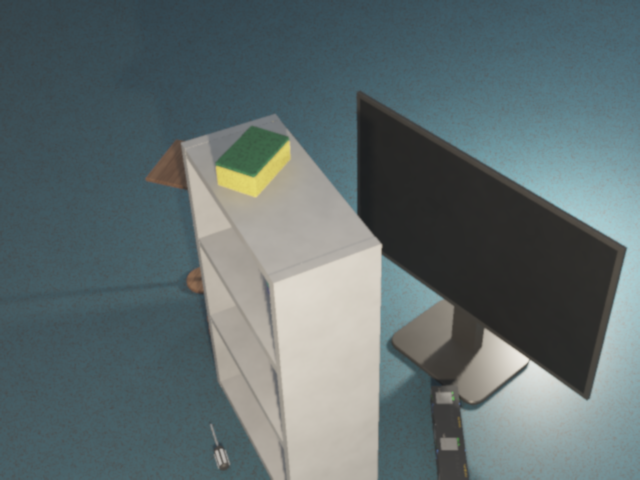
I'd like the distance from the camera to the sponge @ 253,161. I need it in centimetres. 133
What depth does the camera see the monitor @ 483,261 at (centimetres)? 164
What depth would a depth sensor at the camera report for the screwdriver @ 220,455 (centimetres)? 165
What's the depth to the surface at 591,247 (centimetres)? 142
